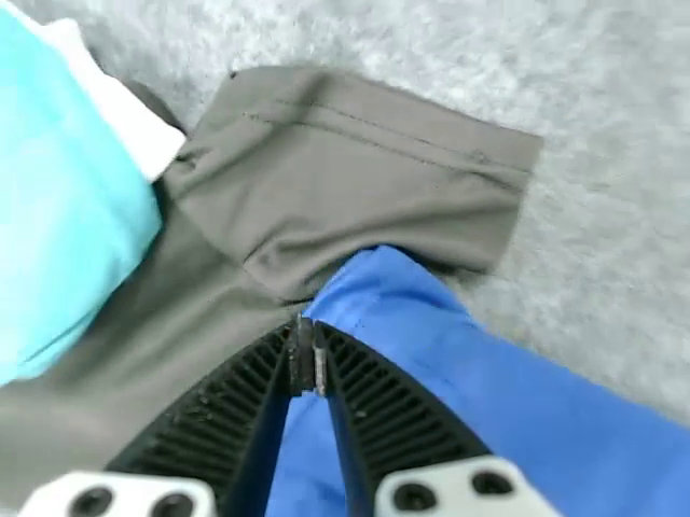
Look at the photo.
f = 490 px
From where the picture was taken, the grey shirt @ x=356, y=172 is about 0.15 m away.
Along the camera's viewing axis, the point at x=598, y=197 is 0.18 m out.
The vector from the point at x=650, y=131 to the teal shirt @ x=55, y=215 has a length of 0.19 m.
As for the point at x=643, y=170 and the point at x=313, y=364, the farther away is the point at x=643, y=170.
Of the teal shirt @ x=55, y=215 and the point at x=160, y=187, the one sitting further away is the point at x=160, y=187.
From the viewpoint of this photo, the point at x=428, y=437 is 0.09 m away.
